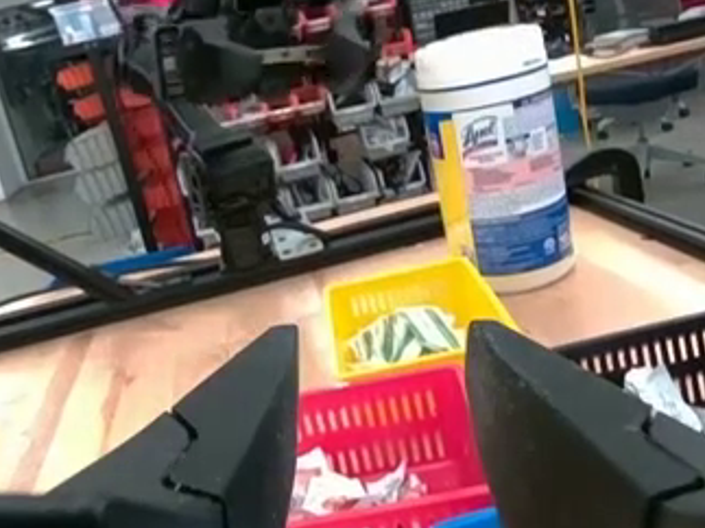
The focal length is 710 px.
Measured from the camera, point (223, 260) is 75.8 centimeters away.
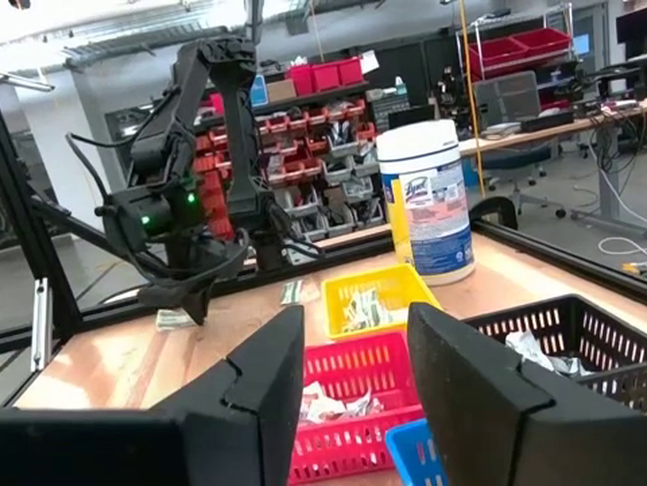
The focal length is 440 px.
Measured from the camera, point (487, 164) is 281.3 centimeters away.
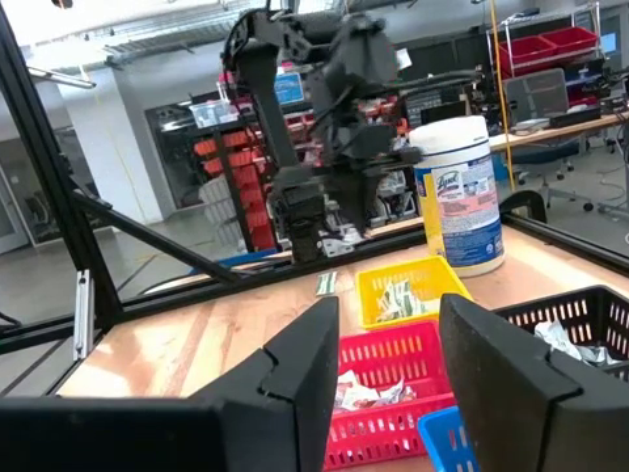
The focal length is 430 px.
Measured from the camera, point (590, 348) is 35.5 centimeters away.
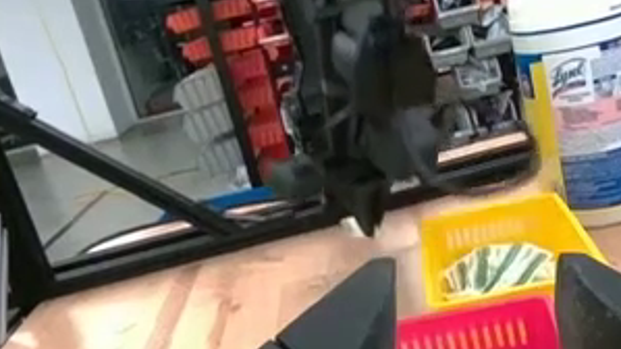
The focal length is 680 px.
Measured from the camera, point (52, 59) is 485.7 centimeters away.
